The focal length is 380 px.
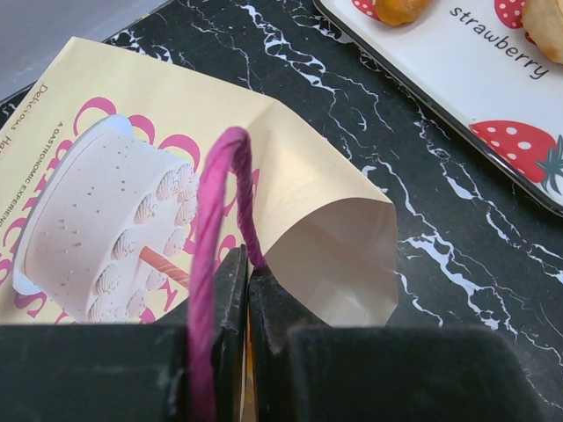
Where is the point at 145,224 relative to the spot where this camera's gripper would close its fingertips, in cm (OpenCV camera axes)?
(-4.8, -1.4, 1.9)

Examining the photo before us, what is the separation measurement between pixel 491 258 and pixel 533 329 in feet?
0.188

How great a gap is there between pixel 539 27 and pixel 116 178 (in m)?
0.374

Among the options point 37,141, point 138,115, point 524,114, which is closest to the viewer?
point 138,115

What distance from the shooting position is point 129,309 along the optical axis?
0.534 ft

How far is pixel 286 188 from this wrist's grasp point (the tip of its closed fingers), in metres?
0.033

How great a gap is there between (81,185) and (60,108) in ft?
0.276

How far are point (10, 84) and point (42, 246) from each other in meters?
0.352

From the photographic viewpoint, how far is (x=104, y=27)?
426 mm

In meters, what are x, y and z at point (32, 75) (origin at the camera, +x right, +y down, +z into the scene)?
(-0.288, -0.158, 0.416)

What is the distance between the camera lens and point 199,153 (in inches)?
7.02

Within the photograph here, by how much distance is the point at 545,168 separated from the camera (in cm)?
32.8

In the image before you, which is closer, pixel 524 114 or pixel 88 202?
pixel 88 202

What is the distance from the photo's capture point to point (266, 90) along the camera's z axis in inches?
15.03

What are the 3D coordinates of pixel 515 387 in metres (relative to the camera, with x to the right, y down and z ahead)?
(0.020, 0.015, 0.033)

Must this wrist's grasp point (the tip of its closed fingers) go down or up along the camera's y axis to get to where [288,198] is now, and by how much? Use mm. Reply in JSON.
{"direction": "up", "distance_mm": 25}

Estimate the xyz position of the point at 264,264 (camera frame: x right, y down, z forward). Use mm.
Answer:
(-6, 18, 127)

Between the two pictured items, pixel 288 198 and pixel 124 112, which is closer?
pixel 288 198

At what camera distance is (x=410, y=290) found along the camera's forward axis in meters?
0.307

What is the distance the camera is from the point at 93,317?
0.523 feet

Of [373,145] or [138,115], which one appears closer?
[138,115]

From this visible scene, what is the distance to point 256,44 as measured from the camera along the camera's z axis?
403 mm

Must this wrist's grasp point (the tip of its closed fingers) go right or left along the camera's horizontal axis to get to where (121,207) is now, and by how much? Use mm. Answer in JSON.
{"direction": "left", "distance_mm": 59}

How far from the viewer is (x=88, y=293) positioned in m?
0.162

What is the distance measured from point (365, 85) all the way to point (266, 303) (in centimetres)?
32.7

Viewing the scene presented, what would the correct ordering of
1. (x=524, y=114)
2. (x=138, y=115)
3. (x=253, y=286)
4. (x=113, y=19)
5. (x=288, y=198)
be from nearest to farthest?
1. (x=253, y=286)
2. (x=288, y=198)
3. (x=138, y=115)
4. (x=524, y=114)
5. (x=113, y=19)

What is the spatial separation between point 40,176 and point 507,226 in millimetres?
341
